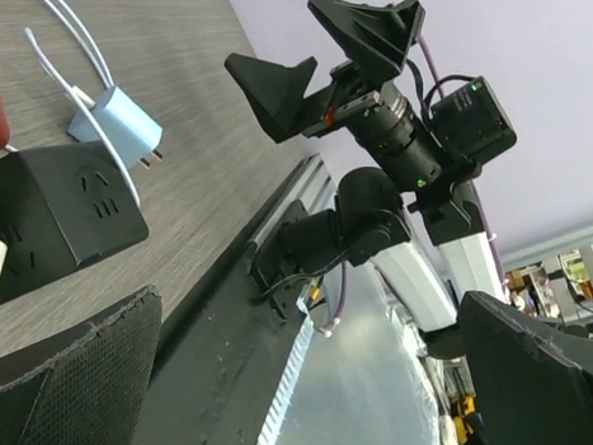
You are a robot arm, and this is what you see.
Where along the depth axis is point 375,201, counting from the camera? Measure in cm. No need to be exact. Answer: around 50 cm
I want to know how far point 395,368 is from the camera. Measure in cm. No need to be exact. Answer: around 80 cm
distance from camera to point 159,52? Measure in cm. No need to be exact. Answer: around 49 cm
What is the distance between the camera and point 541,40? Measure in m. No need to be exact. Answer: around 0.71 m
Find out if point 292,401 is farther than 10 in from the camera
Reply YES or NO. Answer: YES
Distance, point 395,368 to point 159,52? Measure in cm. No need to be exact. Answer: around 59 cm
